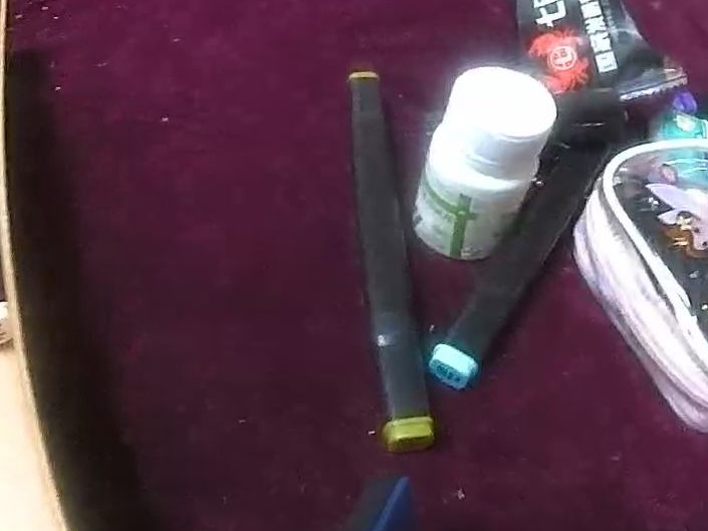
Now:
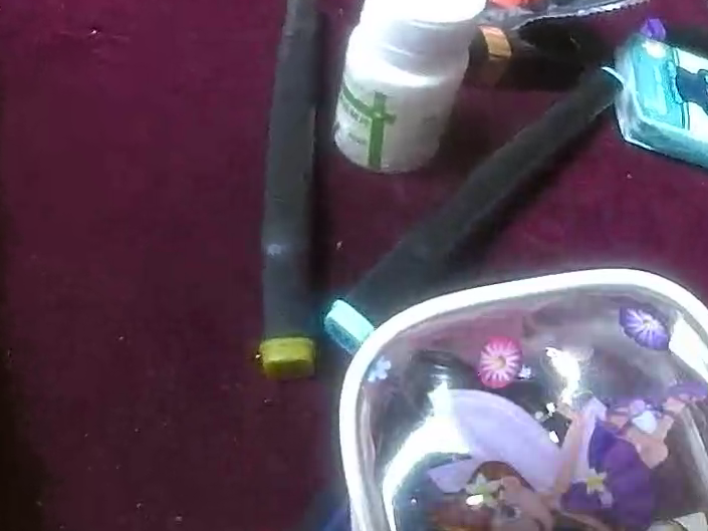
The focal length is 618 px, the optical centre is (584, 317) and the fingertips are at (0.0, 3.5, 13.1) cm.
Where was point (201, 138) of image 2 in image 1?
[292, 228]
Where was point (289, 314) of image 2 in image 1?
[406, 397]
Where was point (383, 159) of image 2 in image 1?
[464, 248]
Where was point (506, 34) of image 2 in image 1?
[557, 119]
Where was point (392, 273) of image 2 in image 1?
[483, 349]
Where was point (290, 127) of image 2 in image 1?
[378, 220]
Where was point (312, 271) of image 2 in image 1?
[417, 355]
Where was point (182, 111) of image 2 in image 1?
[268, 201]
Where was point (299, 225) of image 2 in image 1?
[402, 314]
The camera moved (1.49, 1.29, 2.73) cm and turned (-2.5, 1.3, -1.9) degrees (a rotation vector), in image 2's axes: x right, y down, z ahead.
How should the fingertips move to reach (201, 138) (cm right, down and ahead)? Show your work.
Match in image 1: (292, 228)
Lens distortion: too large to triangulate
Depth by eye ≈ 15.1 cm
Right of the camera ≈ -11.3 cm
Down from the camera ≈ -5.3 cm
Offset = (right, down, depth) − fingertips = (-11.3, -5.3, 15.1) − (0.0, 3.5, 13.1) = (-11.3, -8.8, 2.0) cm
Would closing now pinch that exact spot? no
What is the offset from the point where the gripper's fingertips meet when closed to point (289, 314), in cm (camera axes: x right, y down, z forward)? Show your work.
Match in image 1: (406, 397)
Lens distortion: too large to triangulate
Depth by eye ≈ 12.9 cm
Right of the camera ≈ -6.7 cm
Down from the camera ≈ -0.1 cm
Offset = (right, down, depth) − fingertips = (-6.7, -0.1, 12.9) − (0.0, 3.5, 13.1) = (-6.7, -3.6, -0.2) cm
Would closing now pinch that exact spot? no
